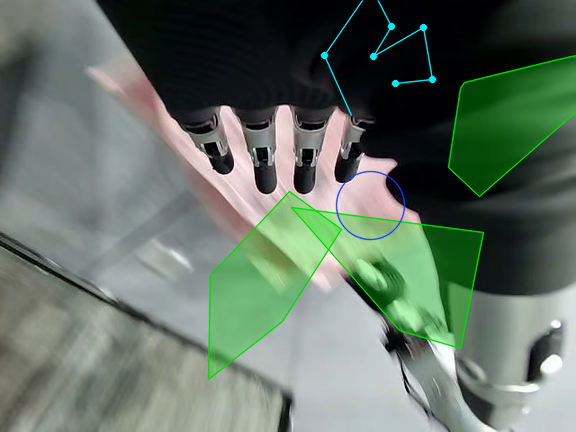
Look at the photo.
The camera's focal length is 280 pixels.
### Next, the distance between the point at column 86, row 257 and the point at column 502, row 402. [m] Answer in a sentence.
The point at column 502, row 402 lies at a distance from the point at column 86, row 257 of about 0.923 meters.

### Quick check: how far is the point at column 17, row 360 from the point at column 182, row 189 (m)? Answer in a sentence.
distance from the point at column 17, row 360 to the point at column 182, row 189 is roughly 0.589 meters

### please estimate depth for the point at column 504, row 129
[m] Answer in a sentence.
Seen from the camera, the point at column 504, row 129 lies at a depth of 0.052 meters.

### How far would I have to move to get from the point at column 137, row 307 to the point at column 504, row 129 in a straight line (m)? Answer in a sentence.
The estimated distance from the point at column 504, row 129 to the point at column 137, row 307 is 0.971 meters.

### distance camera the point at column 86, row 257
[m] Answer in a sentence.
The point at column 86, row 257 appears at a camera distance of 0.772 meters.

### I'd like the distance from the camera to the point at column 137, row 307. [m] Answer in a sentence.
Relative to the camera, the point at column 137, row 307 sits at a depth of 0.844 meters.

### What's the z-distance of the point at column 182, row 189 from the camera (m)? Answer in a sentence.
The camera sees the point at column 182, row 189 at a depth of 0.487 meters.

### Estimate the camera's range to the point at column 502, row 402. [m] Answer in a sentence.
The depth of the point at column 502, row 402 is 0.124 meters.

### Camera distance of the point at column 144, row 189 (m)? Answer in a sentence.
From where the picture was taken, the point at column 144, row 189 is about 0.511 meters away.

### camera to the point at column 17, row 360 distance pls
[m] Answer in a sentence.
Seen from the camera, the point at column 17, row 360 lies at a depth of 0.635 meters.

